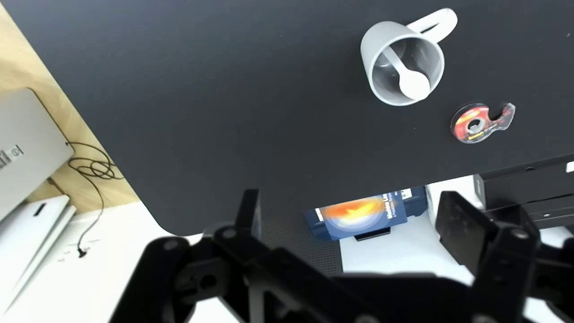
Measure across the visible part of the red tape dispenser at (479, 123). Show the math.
Actual size ≈ 9.4 cm
Endpoints: (451, 123), (510, 123)
Size in pixels = 510 − 451 = 59 px
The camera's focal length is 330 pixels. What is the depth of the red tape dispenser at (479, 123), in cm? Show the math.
Depth = focal length × actual size / size in pixels = 330 × 9.4 / 59 = 52.6 cm
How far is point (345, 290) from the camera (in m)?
0.079
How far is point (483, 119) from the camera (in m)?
0.531
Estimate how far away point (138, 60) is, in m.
0.526
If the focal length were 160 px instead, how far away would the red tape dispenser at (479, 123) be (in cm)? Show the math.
Depth = focal length × actual size / size in pixels = 160 × 9.4 / 59 = 25.5 cm
